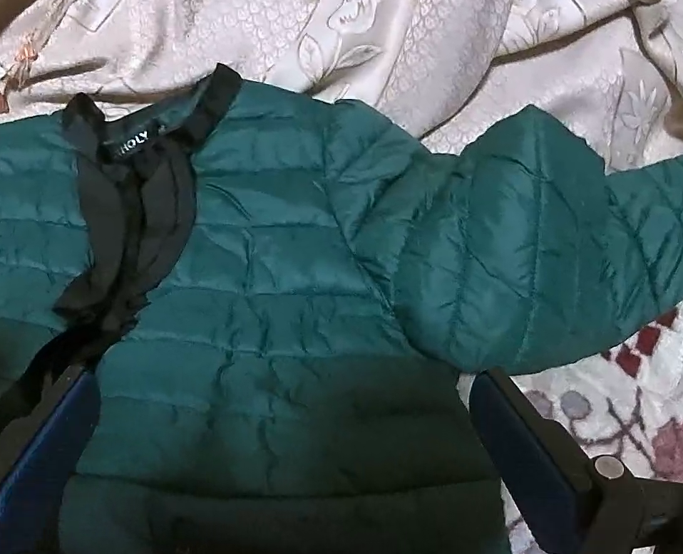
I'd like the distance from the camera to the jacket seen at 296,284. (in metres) Approximately 0.294 metres.
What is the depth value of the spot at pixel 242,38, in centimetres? Somewhere near 36.9 centimetres.
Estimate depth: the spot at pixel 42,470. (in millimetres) The spot at pixel 42,470 sits about 68 millimetres away.
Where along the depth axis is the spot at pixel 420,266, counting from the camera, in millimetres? Its depth is about 274 millimetres.
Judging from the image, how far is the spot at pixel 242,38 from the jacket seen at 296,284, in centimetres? About 25.3 centimetres apart.
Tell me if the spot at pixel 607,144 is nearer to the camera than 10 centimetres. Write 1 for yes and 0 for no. 0
